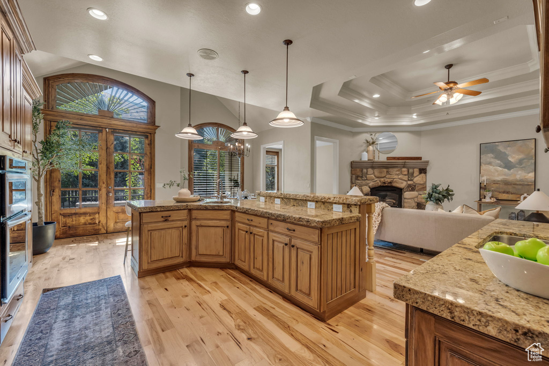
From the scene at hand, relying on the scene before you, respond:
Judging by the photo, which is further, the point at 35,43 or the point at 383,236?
the point at 383,236

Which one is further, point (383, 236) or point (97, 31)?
point (383, 236)

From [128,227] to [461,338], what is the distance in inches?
152

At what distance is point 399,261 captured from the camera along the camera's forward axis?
11.5ft

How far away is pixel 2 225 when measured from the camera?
1.74 meters

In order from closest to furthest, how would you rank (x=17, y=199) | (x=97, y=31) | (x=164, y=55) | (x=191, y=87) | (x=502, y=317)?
1. (x=502, y=317)
2. (x=17, y=199)
3. (x=97, y=31)
4. (x=164, y=55)
5. (x=191, y=87)

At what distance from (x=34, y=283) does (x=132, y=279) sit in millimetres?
1041

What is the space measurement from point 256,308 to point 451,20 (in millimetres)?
3416

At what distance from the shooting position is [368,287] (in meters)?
2.62

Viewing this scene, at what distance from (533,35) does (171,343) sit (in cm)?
538

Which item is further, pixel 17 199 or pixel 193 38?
pixel 193 38

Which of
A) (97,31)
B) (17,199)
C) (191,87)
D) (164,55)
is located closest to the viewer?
(17,199)

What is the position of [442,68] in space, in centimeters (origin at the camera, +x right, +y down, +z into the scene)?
(300, -204, 429)

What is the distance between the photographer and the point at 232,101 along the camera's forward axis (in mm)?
6836

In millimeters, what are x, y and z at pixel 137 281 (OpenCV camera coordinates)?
(-1617, 1158, 2836)

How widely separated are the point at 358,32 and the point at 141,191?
211 inches

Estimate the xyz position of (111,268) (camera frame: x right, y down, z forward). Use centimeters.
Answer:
(-220, 116, 324)

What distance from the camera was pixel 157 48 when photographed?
2.96 m

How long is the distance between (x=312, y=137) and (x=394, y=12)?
344 centimetres

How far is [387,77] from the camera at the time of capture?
4.67m

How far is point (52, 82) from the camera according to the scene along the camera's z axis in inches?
186

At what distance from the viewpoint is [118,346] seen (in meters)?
1.76

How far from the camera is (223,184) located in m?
7.21
